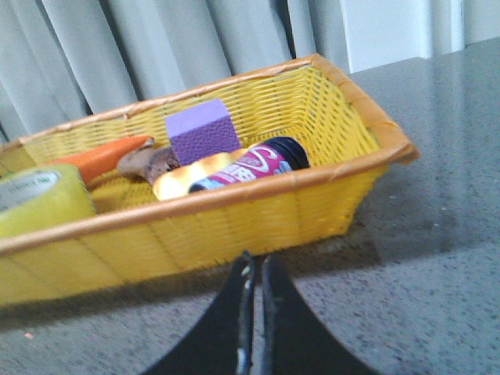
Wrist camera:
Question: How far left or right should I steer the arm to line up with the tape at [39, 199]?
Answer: 6.5 inches left, approximately.

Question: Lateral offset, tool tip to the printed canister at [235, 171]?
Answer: Maybe 0.4 inches left.

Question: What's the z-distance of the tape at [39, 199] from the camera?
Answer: Somewhere near 11.9 inches.

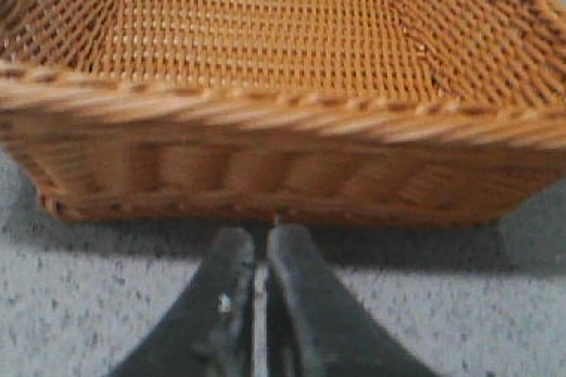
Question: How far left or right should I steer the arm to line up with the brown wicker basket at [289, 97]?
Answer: 0.4 inches right, approximately.

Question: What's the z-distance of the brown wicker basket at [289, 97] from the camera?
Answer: Somewhere near 8.5 inches.

